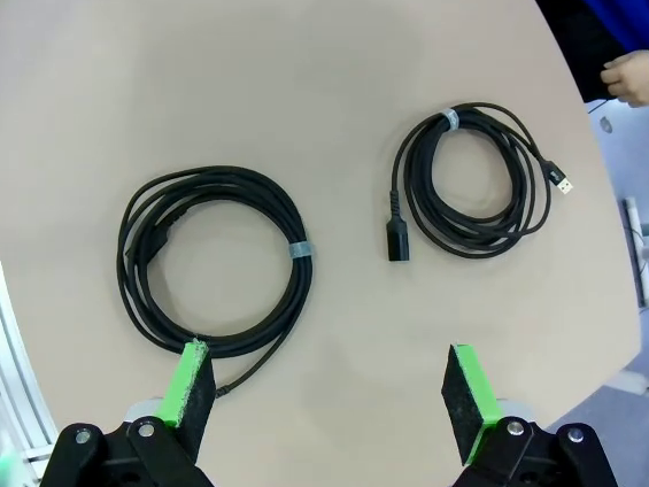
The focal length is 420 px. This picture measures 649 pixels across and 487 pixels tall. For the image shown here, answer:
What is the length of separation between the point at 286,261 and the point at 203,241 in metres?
0.064

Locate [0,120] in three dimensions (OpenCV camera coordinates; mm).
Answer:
(-279, -109, 269)

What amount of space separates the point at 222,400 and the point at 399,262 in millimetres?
177

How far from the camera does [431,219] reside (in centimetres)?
32.5

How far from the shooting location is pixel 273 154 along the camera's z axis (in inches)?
12.44

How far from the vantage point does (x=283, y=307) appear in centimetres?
29.7

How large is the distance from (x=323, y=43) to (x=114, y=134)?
19.1 centimetres

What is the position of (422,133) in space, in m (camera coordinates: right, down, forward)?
(0.082, -0.092, 0.333)

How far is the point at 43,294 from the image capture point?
271 millimetres

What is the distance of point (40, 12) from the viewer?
280 millimetres

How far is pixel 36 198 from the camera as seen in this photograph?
0.900 feet

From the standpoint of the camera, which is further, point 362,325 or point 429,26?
point 429,26

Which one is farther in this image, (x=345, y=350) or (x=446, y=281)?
(x=446, y=281)

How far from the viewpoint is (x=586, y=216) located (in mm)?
378

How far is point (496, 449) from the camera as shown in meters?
0.084

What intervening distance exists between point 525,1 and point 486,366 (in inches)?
15.93

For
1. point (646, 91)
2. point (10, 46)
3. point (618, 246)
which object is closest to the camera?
point (10, 46)

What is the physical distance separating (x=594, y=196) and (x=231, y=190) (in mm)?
371

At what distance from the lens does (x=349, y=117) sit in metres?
0.330

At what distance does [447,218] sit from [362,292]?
9.2cm

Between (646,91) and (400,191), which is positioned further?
(646,91)

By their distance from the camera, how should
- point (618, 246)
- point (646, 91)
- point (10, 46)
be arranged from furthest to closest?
point (646, 91), point (618, 246), point (10, 46)

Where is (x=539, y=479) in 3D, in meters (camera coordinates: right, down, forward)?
(0.057, 0.061, 0.086)
